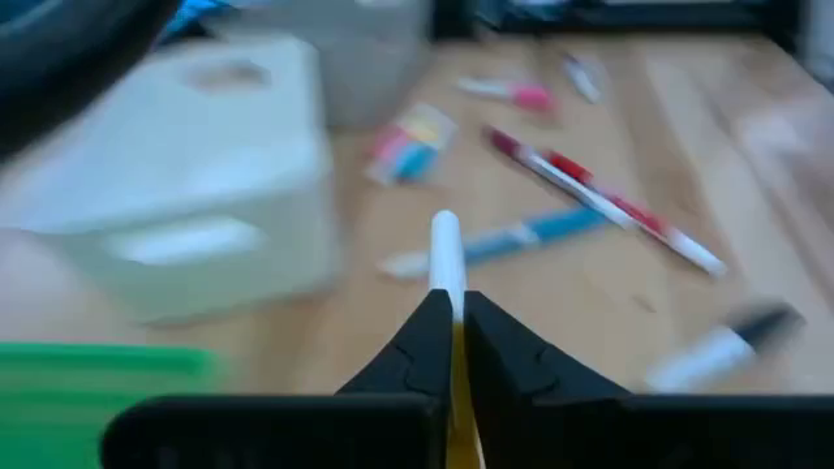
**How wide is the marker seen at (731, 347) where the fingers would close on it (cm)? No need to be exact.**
2 cm

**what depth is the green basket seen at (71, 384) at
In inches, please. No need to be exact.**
7 in

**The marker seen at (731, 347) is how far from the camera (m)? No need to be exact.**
0.19 m

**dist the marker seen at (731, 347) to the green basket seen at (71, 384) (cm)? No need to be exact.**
29 cm

